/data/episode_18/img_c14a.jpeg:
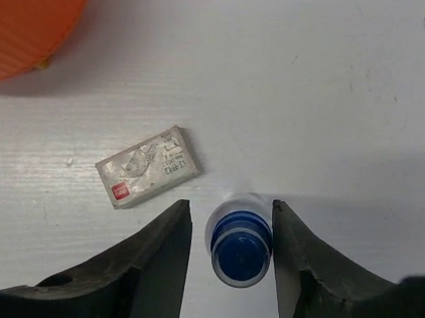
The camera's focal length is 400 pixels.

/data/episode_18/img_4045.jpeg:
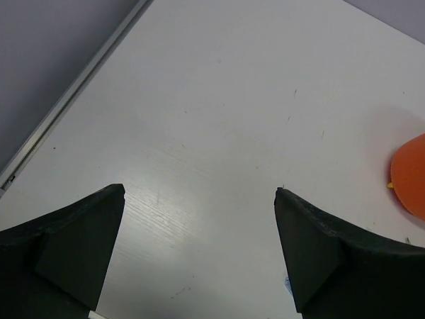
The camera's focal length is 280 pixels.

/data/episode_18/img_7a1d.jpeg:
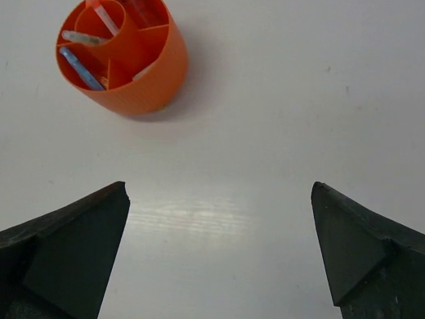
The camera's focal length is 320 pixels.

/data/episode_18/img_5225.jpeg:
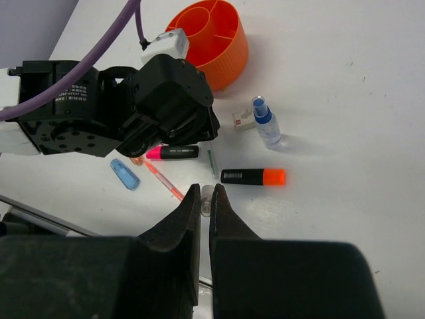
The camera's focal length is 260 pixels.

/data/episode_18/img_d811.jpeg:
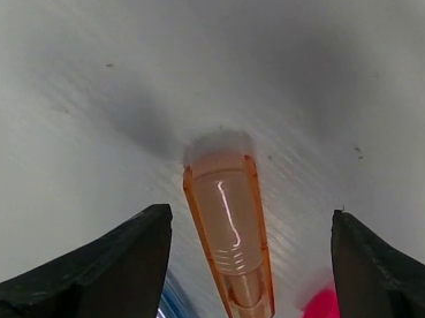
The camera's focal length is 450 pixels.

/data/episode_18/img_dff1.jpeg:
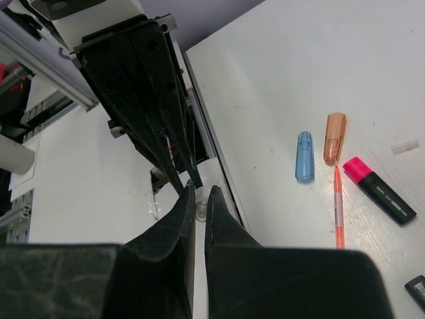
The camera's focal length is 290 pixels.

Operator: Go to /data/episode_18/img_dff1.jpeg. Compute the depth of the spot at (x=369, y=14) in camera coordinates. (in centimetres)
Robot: Maybe 52.5 centimeters.
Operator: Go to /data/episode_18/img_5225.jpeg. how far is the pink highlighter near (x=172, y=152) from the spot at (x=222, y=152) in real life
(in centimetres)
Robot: Estimated: 9.2 centimeters.
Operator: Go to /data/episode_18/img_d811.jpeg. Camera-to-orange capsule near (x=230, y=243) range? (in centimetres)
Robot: The orange capsule near (x=230, y=243) sits about 17.1 centimeters away.
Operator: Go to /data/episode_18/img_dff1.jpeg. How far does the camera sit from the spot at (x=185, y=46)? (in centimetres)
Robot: That's 77.6 centimeters.
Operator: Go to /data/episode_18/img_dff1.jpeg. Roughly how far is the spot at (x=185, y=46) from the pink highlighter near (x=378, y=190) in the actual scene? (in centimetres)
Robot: They're about 60.5 centimeters apart.
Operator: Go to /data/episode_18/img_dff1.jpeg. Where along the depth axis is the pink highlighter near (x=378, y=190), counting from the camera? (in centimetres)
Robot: Approximately 37.3 centimeters.
